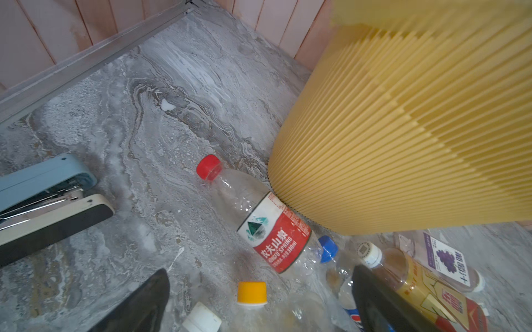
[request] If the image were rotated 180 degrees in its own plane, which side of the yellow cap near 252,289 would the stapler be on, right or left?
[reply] right
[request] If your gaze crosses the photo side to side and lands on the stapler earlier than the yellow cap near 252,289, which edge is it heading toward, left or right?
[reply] right
